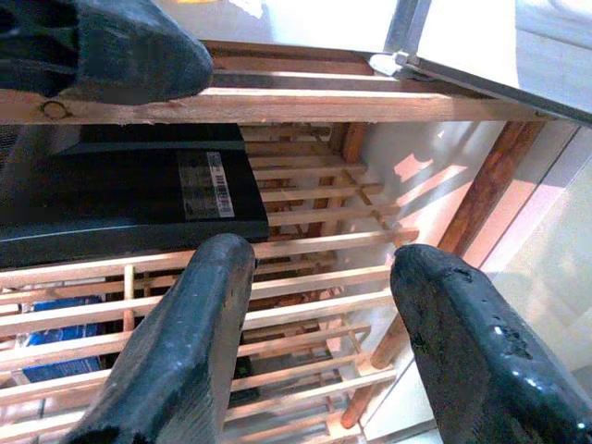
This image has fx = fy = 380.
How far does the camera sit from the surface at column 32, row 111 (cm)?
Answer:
14.4 centimeters
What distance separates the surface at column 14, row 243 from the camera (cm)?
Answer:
26.7 centimeters
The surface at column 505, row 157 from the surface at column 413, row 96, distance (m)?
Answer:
0.117 meters
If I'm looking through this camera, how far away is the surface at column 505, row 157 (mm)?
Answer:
266 millimeters
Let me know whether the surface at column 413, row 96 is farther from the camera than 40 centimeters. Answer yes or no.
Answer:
No
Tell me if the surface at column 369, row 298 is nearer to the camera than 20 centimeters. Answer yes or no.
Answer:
No
